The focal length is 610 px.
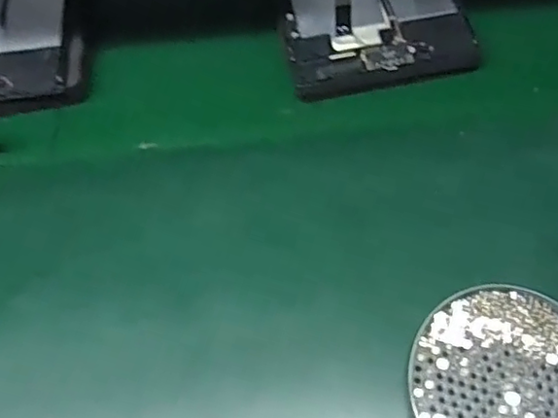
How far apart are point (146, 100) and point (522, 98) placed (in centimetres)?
30.3

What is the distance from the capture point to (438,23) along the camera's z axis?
1.545 feet

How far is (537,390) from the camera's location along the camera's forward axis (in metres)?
0.35

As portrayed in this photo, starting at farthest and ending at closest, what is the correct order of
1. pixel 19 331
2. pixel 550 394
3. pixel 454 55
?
pixel 454 55 > pixel 19 331 > pixel 550 394

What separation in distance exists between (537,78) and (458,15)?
3.23 inches

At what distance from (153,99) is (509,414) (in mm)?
347

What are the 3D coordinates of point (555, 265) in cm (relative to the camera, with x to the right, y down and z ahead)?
(18.7, 3.8, 40.0)

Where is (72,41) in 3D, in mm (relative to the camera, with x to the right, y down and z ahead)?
(-168, -138, 506)

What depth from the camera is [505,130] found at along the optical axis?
0.45 m

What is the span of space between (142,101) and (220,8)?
132mm

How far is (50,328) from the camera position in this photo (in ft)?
1.37

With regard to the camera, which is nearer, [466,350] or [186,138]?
[466,350]

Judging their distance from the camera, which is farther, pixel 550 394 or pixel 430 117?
pixel 430 117

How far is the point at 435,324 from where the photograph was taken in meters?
0.38

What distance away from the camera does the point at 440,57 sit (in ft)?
1.51

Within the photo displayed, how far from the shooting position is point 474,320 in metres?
0.37

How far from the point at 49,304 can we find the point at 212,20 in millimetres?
283

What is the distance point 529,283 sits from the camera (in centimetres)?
40.5

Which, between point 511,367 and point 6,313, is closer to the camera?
point 511,367

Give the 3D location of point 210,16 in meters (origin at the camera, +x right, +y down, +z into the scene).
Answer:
(-0.063, -0.180, 0.561)

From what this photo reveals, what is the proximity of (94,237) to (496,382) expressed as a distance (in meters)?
0.28

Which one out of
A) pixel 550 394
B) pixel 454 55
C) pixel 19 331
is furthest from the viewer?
pixel 454 55

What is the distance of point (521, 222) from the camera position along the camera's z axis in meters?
0.42
